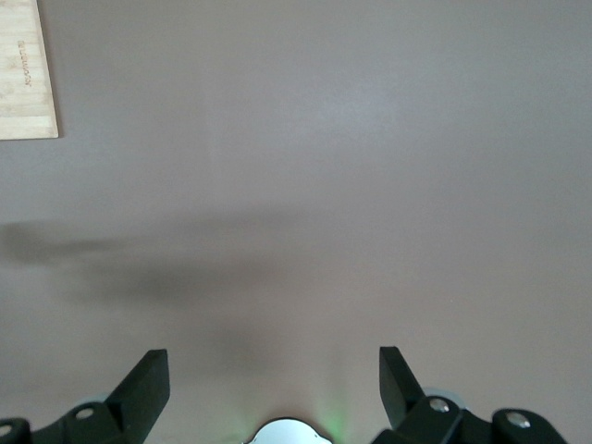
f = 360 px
**Question:** what is distance between the spot at pixel (74, 341) and the spot at pixel (391, 51)
1. 22.2 inches
2. 31.6 inches
3. 44.9 inches
**Answer:** 2

**Question:** Taking depth into account, what's the distance between the spot at pixel (55, 156) and the spot at pixel (91, 117)?
1. 7.2 inches
2. 1.1 inches
3. 2.1 inches
4. 3.9 inches
**Answer:** 4

**Question:** Checking: how far is the spot at pixel (391, 51) from my camera right now?
1. 90.5 inches
2. 23.5 inches
3. 36.8 inches
4. 57.7 inches
**Answer:** 2

**Question:** What is the Euclidean distance between the spot at pixel (413, 241) and the spot at pixel (272, 43)?
1. 4.9 inches
2. 16.8 inches
3. 7.4 inches
4. 11.1 inches
**Answer:** 2

**Question:** I'd like the distance from the camera to the spot at pixel (231, 51).
1. 23.5 inches
2. 43.3 inches
**Answer:** 1

